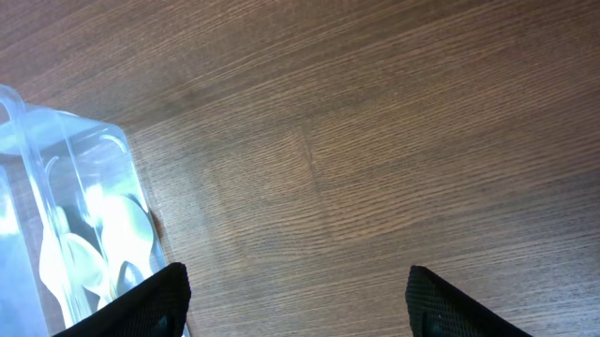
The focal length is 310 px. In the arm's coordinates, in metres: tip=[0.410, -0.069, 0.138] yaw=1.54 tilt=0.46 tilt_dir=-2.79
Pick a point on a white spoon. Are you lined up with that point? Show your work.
White spoon: pixel (127, 233)
Spot straight below the gripper: (331, 211)
Gap right in the picture ≈ -0.180 m
Gap up in the picture ≈ -0.026 m
Picture right, in the arm's axes = (cos(yaw), sin(yaw)) = (cos(1.54), sin(1.54)) = (0.031, 1.000)
Picture up, in the arm's axes = (-sin(yaw), cos(yaw)) = (-1.000, 0.031)
Move = gap right × picture right + gap up × picture up = -0.180 × (0.031, 1.000) + (-0.026) × (-1.000, 0.031) = (0.020, -0.181) m
Goal = tip + move = (0.410, -0.069) + (0.020, -0.181) = (0.430, -0.250) m
Distance to move = √(0.020² + (-0.181)²) = 0.182 m
Lined up (within 0.02 m)? 0.182 ≥ 0.02, so no
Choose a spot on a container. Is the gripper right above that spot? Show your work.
Container: pixel (76, 215)
Spot straight below the gripper: (331, 211)
Gap right in the picture ≈ -0.243 m
Gap up in the picture ≈ -0.013 m
Picture right, in the arm's axes = (cos(yaw), sin(yaw)) = (cos(1.54), sin(1.54)) = (0.031, 1.000)
Picture up, in the arm's axes = (-sin(yaw), cos(yaw)) = (-1.000, 0.031)
Move = gap right × picture right + gap up × picture up = -0.243 × (0.031, 1.000) + (-0.013) × (-1.000, 0.031) = (0.005, -0.243) m
Goal = tip + move = (0.410, -0.069) + (0.005, -0.243) = (0.415, -0.312) m
Distance to move = √(0.005² + (-0.243)²) = 0.243 m
Lined up (within 0.02 m)? 0.243 ≥ 0.02, so no
